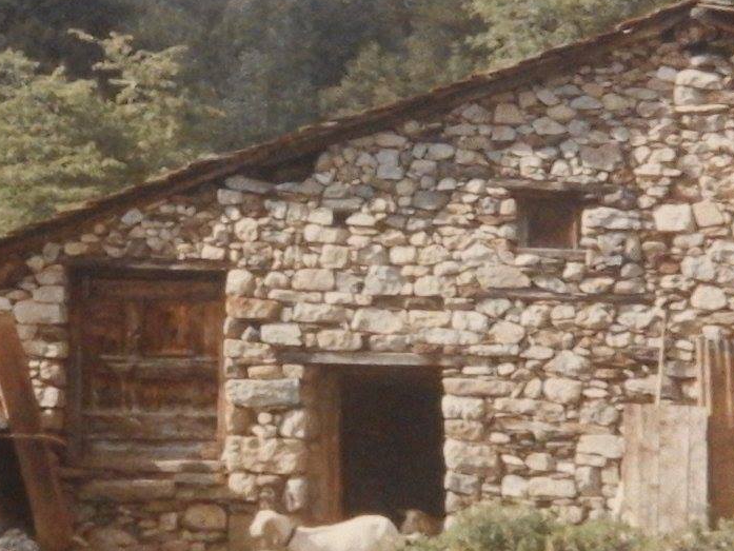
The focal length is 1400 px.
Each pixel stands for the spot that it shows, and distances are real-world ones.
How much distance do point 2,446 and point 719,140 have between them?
739 centimetres

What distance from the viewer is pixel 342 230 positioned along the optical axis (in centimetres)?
1374

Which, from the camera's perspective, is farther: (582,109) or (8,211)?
(8,211)

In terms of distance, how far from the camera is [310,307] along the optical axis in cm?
1361

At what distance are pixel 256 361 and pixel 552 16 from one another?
1665cm

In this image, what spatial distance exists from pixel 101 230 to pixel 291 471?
2.99 meters

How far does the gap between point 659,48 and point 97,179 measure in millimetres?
10547

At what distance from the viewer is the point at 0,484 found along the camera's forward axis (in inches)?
516

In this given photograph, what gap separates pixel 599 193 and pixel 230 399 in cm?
402

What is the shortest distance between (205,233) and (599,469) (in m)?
4.32

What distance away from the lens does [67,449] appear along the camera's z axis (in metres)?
13.5

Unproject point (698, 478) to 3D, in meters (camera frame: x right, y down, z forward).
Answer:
(2.91, 1.82, 13.06)

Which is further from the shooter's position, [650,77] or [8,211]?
[8,211]

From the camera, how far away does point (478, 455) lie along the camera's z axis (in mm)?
13473

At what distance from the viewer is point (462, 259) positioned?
13676mm

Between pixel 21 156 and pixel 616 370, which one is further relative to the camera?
pixel 21 156

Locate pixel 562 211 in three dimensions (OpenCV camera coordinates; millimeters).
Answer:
(1844, -609, 14025)

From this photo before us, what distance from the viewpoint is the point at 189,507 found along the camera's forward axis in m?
13.5

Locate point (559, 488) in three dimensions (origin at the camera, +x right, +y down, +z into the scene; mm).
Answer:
(1765, 1992, 13477)

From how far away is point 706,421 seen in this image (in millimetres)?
13188

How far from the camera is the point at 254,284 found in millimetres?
13624
